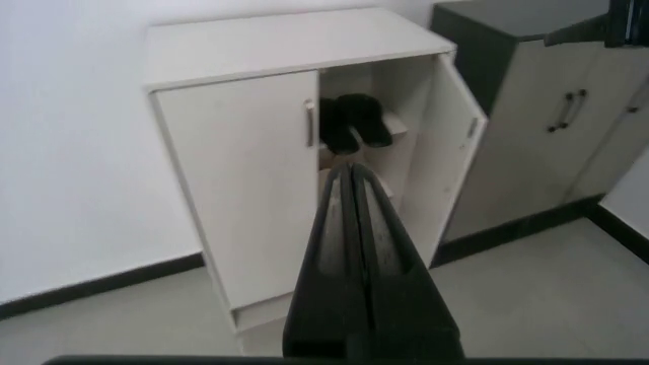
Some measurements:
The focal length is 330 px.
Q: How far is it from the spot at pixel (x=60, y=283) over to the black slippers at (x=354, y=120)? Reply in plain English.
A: roughly 95.7cm
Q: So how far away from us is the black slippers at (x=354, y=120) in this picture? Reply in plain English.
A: That's 74.3cm.
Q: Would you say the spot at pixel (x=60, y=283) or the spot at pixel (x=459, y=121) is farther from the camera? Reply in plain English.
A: I'd go with the spot at pixel (x=60, y=283).
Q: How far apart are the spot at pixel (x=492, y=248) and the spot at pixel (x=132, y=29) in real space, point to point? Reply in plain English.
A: 122.3cm
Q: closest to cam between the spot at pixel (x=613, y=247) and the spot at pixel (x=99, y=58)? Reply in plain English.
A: The spot at pixel (x=99, y=58).
